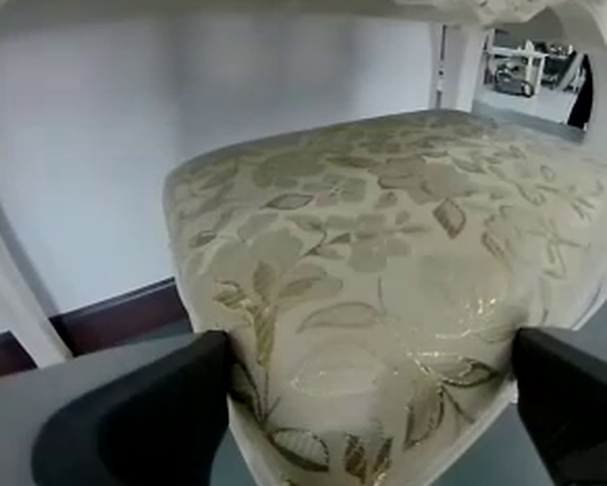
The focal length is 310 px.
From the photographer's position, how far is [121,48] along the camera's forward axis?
355 millimetres

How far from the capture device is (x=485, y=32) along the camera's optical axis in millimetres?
495

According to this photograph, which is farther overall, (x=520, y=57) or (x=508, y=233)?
(x=520, y=57)

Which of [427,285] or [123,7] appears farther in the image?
[123,7]

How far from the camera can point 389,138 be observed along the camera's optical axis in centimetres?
15.3

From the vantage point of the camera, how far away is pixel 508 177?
119 millimetres

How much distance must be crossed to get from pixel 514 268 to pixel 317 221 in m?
0.073

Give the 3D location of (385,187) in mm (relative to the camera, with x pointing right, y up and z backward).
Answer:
(33, 22, -122)

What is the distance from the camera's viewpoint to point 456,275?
0.307ft

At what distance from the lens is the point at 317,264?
0.348 feet

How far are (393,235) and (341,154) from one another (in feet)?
0.185

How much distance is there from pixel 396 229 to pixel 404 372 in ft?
0.161

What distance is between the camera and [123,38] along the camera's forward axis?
34.7cm

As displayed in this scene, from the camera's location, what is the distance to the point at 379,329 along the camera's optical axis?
8.8cm

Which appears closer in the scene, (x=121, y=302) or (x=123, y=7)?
(x=123, y=7)

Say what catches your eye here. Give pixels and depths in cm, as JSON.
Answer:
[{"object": "gold-patterned stool", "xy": [400, 239], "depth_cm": 10.5}]

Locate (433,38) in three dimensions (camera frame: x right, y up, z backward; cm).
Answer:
(28.6, 47.2, -57.8)

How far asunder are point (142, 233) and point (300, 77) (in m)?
0.372
